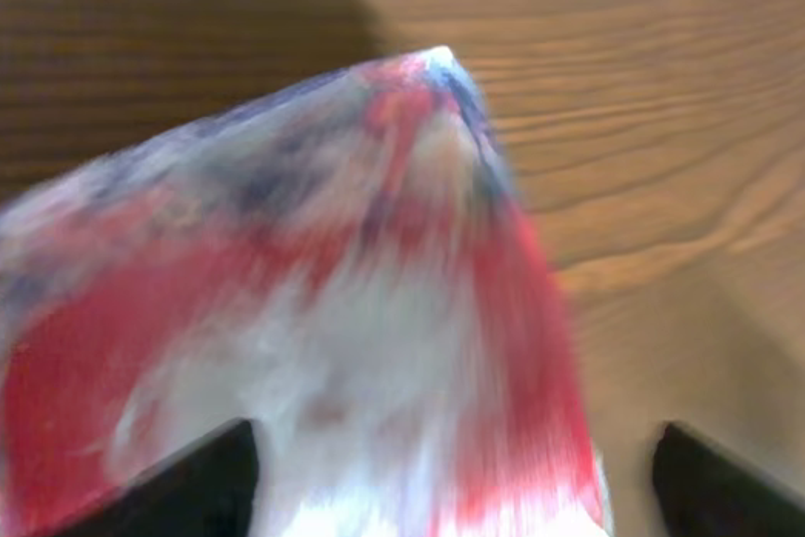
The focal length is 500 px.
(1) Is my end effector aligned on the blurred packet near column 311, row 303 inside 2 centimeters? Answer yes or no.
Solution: no
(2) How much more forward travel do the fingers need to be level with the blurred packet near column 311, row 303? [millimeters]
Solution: 74 millimeters
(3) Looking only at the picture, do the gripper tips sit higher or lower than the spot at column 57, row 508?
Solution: higher
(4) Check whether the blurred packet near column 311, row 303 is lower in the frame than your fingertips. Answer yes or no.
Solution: no
